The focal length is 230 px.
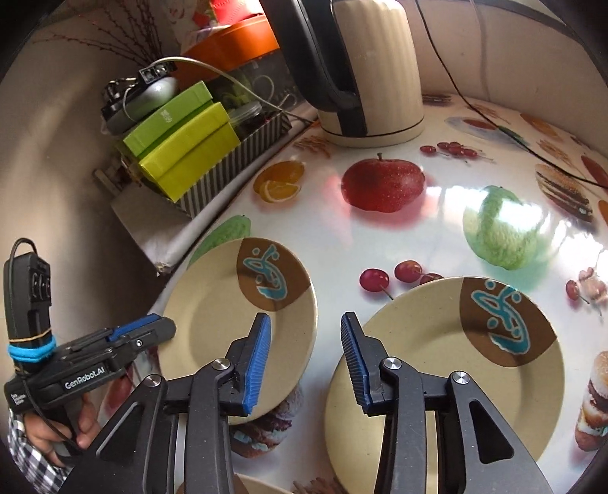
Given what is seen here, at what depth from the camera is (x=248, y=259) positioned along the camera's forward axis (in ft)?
0.61

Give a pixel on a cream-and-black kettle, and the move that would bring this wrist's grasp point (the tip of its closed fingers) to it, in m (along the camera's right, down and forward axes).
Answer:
[364, 64], offset (0.058, -0.223, 0.033)

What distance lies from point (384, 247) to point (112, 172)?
0.91m

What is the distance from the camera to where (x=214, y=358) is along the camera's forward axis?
15.9 centimetres

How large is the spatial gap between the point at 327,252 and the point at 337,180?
0.09 m

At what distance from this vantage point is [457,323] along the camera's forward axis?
0.11 meters

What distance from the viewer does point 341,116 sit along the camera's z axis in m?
0.22

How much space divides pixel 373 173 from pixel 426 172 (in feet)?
0.18

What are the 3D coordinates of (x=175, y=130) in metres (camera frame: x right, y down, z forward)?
(-0.189, -0.188, 0.269)

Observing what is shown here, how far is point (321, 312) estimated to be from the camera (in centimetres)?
15.8

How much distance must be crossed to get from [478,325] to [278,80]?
47.5cm

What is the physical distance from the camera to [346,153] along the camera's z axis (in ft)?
0.82

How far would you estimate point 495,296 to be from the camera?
0.10 metres

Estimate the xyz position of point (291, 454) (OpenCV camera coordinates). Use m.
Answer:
(-0.007, 0.123, 0.108)

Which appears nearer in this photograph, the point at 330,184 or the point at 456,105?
the point at 330,184

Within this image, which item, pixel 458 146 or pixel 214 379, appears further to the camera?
pixel 458 146

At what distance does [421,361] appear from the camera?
10.9 cm

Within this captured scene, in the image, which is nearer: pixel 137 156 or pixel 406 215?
pixel 406 215
